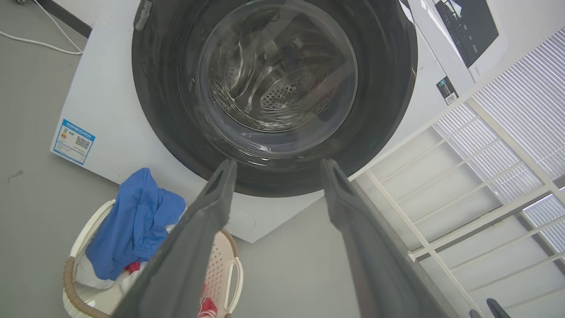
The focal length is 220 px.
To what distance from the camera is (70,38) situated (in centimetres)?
79.9

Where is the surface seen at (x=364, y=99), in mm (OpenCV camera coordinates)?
(161, -105, 419)

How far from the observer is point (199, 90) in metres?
0.426

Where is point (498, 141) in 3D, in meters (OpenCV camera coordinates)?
(1.527, -0.084, 1.464)

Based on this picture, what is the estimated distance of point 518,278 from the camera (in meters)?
1.419

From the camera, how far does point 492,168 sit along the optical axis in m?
1.490

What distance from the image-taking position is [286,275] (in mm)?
802

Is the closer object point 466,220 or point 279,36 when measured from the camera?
point 279,36

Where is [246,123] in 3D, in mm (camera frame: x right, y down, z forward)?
(-80, -70, 508)

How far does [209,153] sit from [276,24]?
28.6cm

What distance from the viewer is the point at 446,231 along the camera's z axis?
5.534ft

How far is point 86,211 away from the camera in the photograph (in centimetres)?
49.1

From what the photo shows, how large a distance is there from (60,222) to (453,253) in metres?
2.297

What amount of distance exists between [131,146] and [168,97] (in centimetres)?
18.0

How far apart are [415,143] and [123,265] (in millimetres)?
2001

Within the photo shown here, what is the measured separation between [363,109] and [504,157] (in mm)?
1734

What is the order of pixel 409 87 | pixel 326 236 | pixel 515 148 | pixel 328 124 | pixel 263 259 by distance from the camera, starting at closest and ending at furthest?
pixel 409 87
pixel 328 124
pixel 263 259
pixel 326 236
pixel 515 148

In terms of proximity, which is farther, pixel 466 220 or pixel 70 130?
pixel 466 220

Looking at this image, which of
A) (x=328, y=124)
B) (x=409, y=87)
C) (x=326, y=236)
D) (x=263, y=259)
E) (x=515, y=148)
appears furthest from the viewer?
(x=515, y=148)

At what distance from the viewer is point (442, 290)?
170.8 centimetres

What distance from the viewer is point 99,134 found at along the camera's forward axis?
1.525ft

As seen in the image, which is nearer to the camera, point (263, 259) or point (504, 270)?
point (263, 259)

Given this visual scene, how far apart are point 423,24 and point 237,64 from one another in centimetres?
35.0
